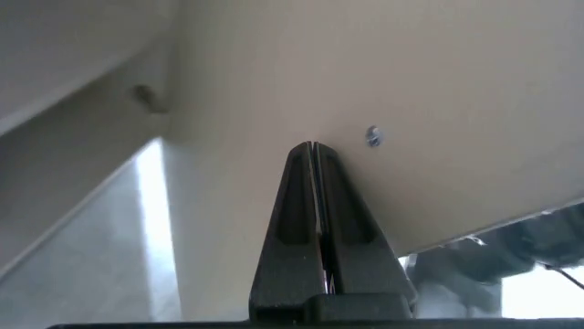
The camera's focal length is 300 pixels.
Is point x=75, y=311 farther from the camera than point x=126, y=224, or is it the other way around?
Point x=126, y=224.
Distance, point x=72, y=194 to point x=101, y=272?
165 mm.
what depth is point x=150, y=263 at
613 mm.
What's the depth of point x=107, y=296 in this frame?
552 mm.
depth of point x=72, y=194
508 mm.
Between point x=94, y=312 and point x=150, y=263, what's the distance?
121 mm.
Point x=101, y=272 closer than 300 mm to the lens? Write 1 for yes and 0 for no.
0
